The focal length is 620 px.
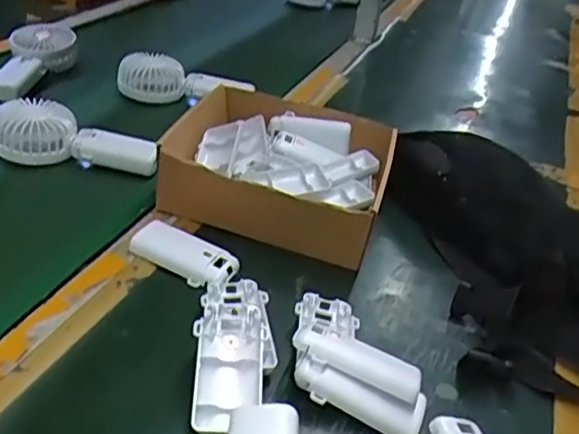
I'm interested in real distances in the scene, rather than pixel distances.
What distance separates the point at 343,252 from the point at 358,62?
31.15 inches

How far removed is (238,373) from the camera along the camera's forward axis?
1.419 feet

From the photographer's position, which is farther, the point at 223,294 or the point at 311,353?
the point at 223,294

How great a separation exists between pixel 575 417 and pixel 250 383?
0.820ft

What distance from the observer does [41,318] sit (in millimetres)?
464

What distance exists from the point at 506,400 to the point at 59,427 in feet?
1.055

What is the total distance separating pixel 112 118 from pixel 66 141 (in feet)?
0.823

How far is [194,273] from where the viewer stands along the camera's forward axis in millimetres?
534

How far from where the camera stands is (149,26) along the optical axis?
1195mm

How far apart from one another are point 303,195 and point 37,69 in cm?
47.5

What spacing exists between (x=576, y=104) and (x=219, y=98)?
2.696 ft

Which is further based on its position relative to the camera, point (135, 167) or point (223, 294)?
point (135, 167)

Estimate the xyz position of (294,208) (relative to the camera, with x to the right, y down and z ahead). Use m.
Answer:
(0.004, -0.008, 0.558)

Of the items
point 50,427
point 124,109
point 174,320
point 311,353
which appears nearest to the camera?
point 50,427

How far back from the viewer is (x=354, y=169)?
2.187 ft

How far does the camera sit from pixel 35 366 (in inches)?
16.85

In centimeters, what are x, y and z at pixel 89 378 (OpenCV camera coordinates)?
(-14.0, 11.3, 43.4)

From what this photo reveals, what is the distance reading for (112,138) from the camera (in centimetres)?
69.7

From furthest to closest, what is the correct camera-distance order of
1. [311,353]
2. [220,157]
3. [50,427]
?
[220,157] > [311,353] > [50,427]

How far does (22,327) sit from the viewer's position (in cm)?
45.6

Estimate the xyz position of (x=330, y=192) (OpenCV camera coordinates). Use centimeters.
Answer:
(4.1, -2.4, 61.7)

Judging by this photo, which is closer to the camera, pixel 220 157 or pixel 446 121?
pixel 220 157

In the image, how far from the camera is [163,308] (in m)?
0.498
